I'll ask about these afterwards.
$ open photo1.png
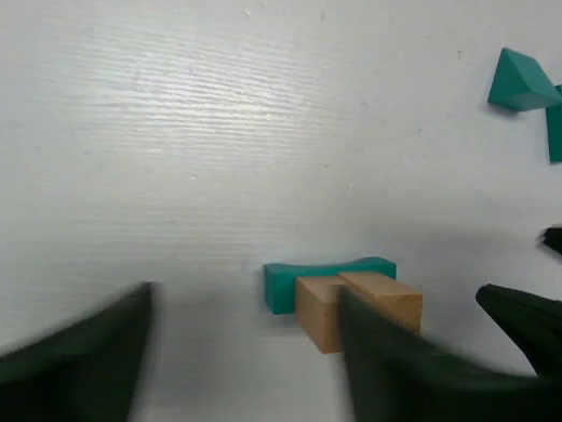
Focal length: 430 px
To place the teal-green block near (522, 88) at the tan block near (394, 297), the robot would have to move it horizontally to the left in the image.
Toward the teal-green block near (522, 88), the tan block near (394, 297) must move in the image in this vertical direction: up.
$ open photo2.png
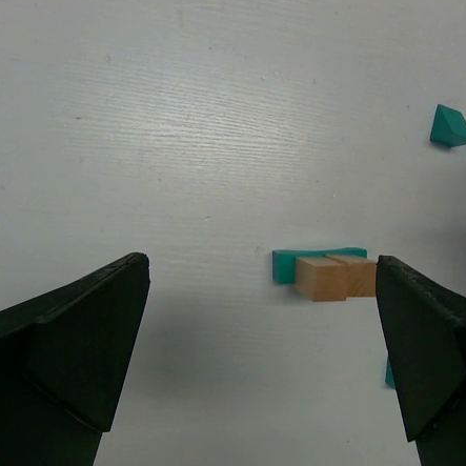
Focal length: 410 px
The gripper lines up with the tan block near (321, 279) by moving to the right.
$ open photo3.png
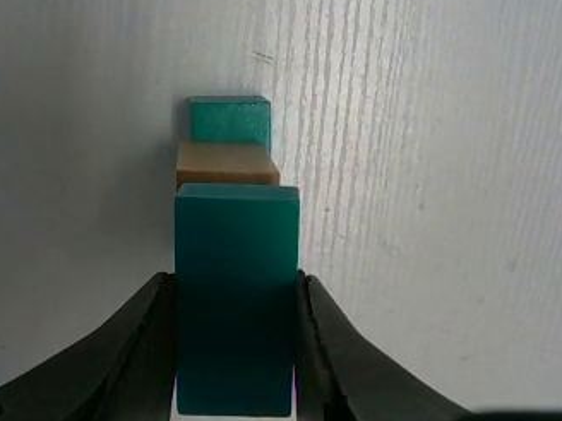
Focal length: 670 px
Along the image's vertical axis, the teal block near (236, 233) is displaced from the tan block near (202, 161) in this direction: down.
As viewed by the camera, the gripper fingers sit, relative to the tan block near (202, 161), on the right.
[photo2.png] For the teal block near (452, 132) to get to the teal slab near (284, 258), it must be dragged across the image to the left.
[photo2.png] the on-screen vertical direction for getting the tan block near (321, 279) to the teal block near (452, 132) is up
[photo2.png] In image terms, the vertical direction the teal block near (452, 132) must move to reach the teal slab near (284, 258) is down.
